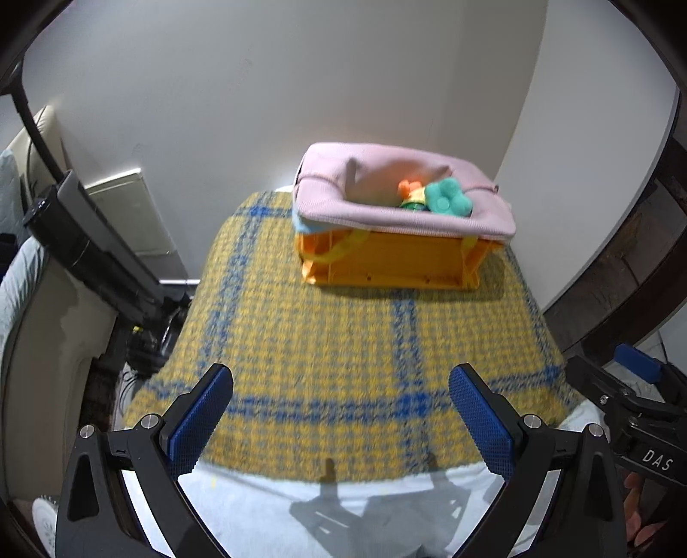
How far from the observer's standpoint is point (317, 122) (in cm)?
45.2

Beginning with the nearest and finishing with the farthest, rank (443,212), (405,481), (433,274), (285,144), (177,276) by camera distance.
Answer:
(405,481) < (443,212) < (433,274) < (285,144) < (177,276)

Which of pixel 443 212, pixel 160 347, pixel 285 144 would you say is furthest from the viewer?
pixel 160 347

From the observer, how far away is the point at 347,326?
36.1 cm

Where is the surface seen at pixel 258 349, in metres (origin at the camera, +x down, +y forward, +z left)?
(0.075, 0.330, 0.108)

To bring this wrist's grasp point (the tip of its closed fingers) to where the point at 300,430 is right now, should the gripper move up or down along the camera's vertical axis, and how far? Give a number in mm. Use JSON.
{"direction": "down", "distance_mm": 125}

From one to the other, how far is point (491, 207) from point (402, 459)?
1.154ft

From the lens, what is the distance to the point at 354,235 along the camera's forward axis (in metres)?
0.307

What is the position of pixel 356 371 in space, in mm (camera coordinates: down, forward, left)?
(101, 323, -21)

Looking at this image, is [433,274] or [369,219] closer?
[369,219]

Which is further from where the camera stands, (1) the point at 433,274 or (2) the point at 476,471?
(1) the point at 433,274

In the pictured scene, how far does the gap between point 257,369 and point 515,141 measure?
68.7 centimetres

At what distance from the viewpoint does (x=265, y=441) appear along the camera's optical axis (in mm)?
259

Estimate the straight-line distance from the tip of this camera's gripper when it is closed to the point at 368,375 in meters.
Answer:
0.206

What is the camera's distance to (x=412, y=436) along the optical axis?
0.273 metres

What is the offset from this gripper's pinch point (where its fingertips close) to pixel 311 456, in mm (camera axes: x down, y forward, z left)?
(149, 123, 33)

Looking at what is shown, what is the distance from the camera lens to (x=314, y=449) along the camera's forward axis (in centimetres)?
25.9

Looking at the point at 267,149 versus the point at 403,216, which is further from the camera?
the point at 267,149

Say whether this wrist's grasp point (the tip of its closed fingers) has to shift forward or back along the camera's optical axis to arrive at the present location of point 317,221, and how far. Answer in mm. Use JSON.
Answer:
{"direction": "forward", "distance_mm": 156}

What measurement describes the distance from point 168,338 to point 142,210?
0.420 meters

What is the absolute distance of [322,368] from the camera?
323mm

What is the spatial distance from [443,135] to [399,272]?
345 millimetres

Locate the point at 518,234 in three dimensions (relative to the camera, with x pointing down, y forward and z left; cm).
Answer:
(-12.7, 47.7, -39.5)

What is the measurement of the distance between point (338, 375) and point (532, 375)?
306 millimetres

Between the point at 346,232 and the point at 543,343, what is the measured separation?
1.266 ft

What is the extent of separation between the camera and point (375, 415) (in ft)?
0.947

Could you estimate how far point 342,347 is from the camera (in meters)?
0.342
